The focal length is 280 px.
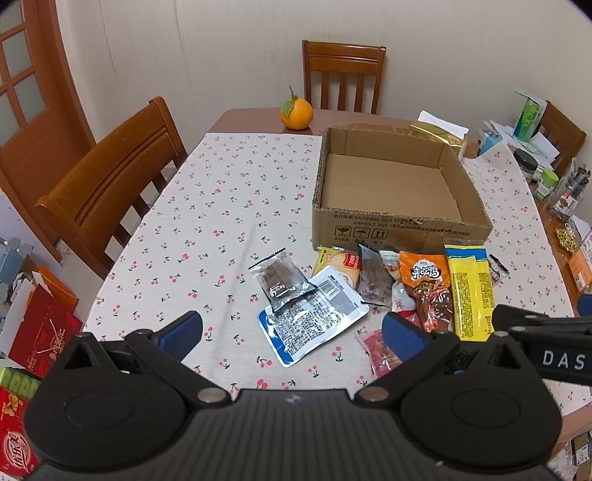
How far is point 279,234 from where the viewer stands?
406mm

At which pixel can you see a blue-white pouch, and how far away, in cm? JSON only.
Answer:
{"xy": [315, 318], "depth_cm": 30.2}

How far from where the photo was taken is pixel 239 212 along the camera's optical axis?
44.0 centimetres

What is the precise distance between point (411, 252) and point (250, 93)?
1307 millimetres

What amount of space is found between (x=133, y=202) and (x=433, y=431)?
0.612 m

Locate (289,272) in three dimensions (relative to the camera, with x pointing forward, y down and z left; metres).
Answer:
(0.335, 0.029, 0.005)

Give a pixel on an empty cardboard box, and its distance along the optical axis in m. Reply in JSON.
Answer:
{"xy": [400, 226], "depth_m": 0.325}

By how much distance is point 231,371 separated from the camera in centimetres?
27.8

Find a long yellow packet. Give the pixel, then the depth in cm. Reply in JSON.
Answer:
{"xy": [469, 292], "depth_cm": 28.6}

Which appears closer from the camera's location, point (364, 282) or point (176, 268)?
point (364, 282)

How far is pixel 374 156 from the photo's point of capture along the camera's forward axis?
1.688 feet

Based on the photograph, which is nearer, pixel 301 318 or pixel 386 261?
pixel 301 318

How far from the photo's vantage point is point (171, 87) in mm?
1279

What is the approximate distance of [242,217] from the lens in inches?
17.02

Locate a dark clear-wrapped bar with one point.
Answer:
(278, 281)

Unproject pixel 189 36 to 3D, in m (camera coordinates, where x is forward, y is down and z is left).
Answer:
(1.036, -1.102, 0.535)

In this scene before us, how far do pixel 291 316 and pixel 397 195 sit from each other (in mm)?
279

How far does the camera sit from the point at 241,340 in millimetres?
303

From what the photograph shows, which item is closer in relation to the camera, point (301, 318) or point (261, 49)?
point (301, 318)

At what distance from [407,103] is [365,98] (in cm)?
23.8

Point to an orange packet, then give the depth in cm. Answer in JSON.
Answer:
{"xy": [426, 289], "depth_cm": 30.2}

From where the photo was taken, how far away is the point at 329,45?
994 mm
